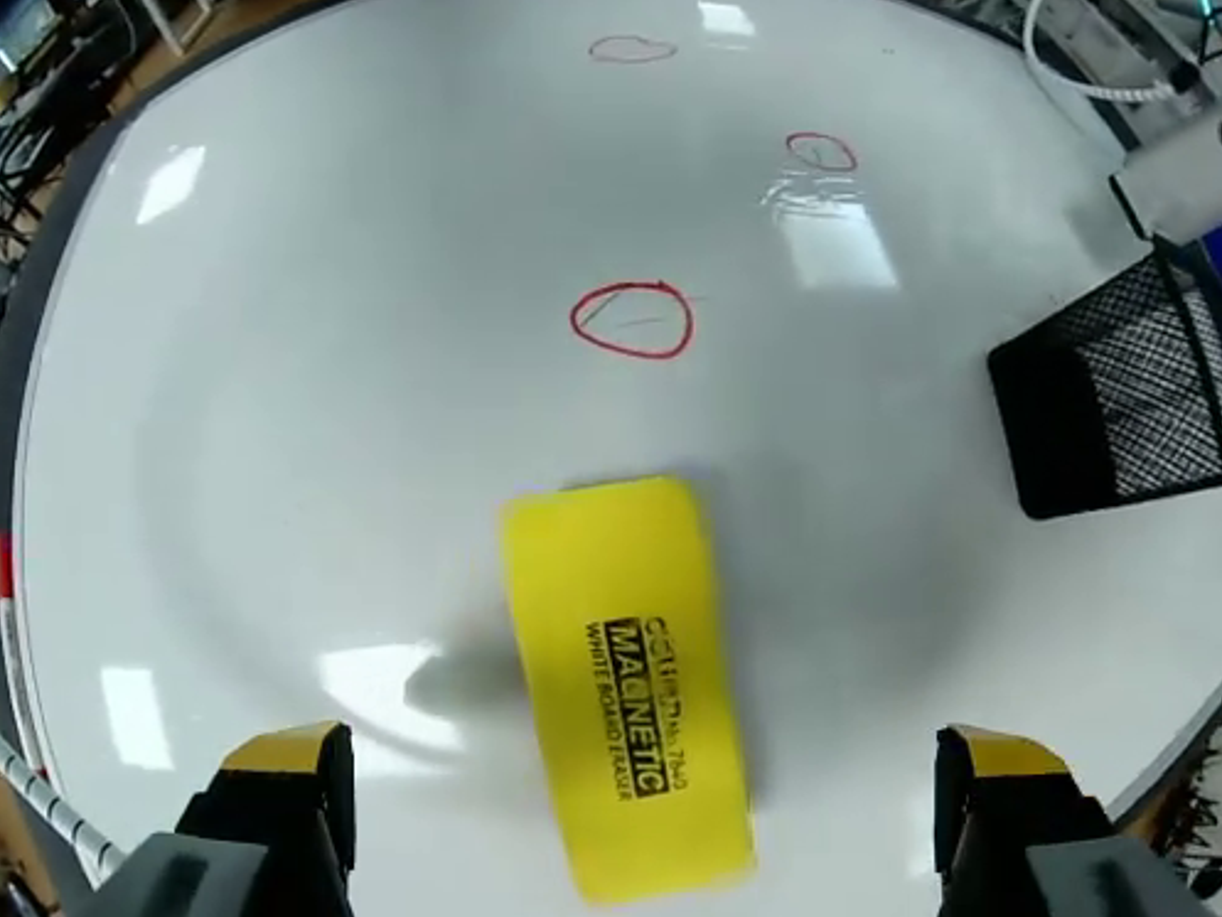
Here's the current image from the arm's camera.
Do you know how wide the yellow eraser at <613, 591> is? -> 0.046 m.
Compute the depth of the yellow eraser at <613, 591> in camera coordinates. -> 0.120 m.
